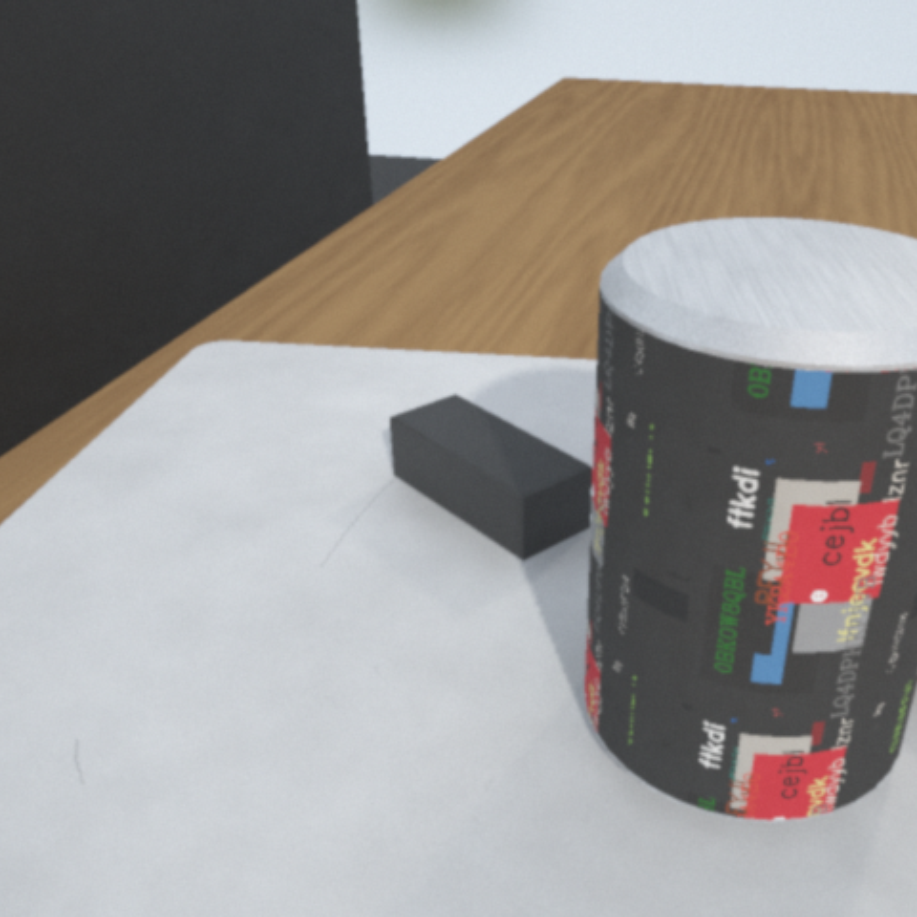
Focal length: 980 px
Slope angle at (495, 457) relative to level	0 degrees
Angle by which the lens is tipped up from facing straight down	61 degrees
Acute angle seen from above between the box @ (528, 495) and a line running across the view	53 degrees
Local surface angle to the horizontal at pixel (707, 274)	0 degrees
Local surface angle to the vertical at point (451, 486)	0 degrees
